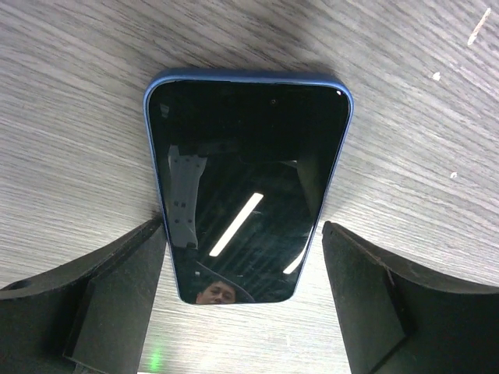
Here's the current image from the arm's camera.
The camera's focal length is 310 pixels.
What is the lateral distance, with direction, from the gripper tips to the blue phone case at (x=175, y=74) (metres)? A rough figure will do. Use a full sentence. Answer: For the fingers to line up with the blue phone case at (x=175, y=74), the hand should shift 0.02 m to the left.
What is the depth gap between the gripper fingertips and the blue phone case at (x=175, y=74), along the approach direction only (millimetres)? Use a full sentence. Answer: The blue phone case at (x=175, y=74) lies ahead of the gripper tips, along the gripper axis, by 6 mm.
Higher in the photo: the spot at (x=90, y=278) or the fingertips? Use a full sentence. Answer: The fingertips are higher in the photo.
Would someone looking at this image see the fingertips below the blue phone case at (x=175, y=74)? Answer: Yes.
